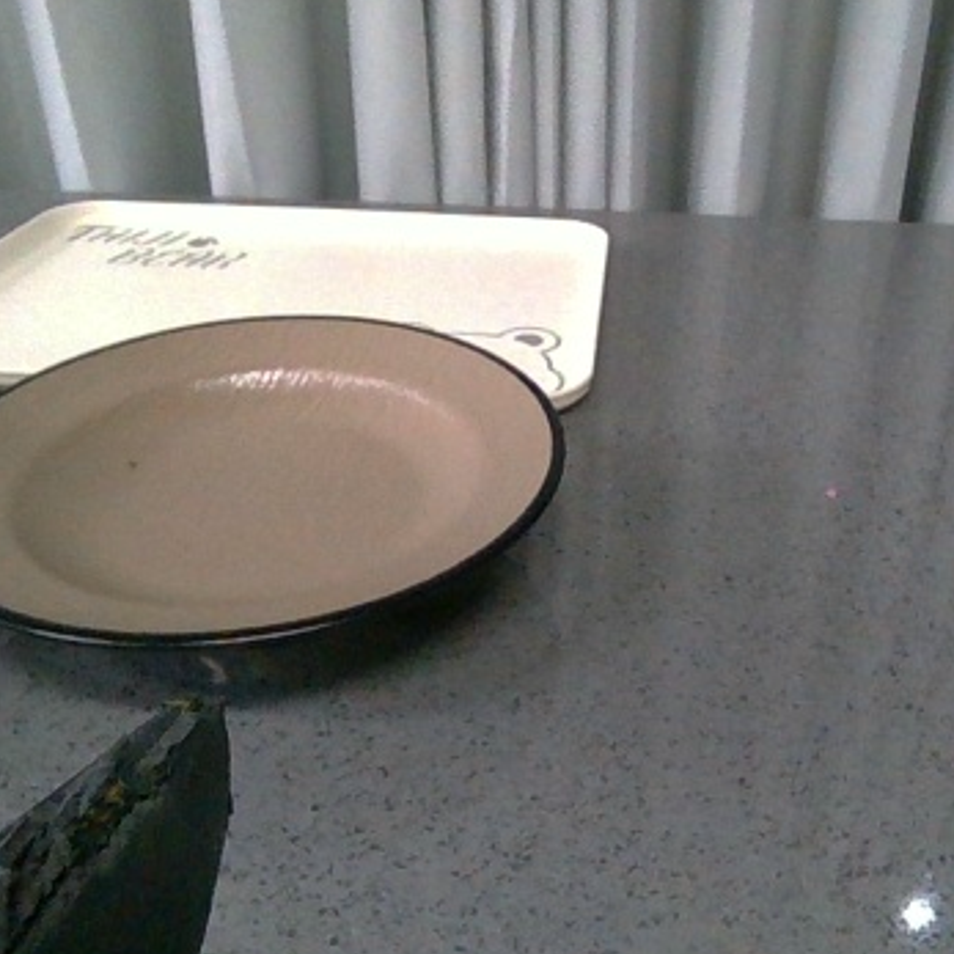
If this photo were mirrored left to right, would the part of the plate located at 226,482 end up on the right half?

yes

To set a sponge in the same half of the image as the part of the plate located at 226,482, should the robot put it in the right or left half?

left

